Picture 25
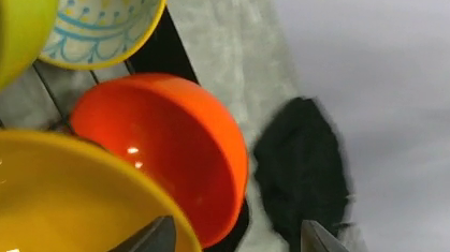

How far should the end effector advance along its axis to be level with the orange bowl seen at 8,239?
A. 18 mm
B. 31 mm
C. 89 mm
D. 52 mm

A

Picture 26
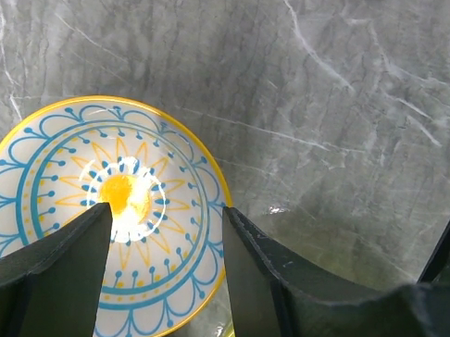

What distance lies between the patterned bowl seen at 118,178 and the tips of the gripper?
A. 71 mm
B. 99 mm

A

